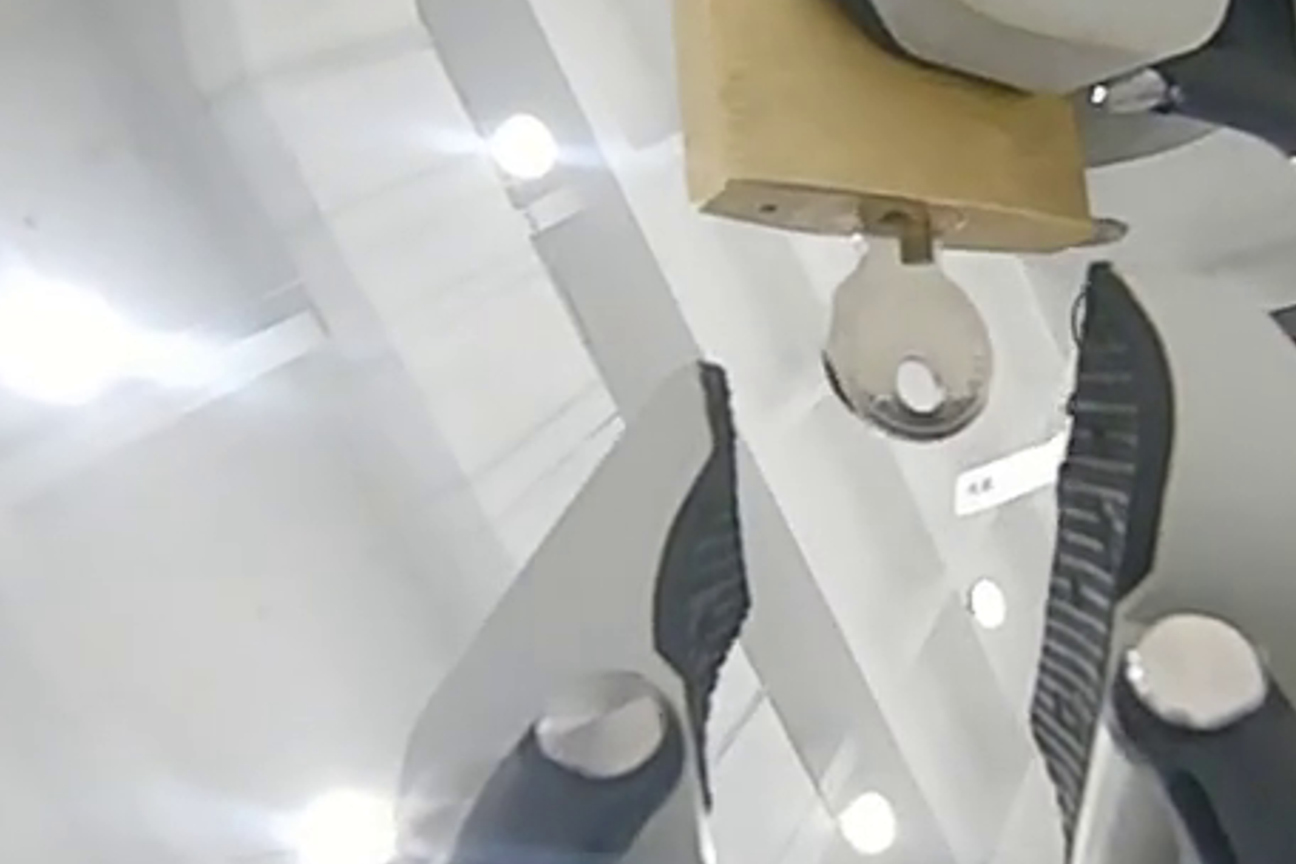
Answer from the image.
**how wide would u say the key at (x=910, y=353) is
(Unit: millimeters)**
18 millimeters

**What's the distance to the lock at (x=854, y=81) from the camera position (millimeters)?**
126 millimeters

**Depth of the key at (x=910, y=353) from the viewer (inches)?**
5.2 inches

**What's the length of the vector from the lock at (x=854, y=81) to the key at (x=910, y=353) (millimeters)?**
26 millimeters

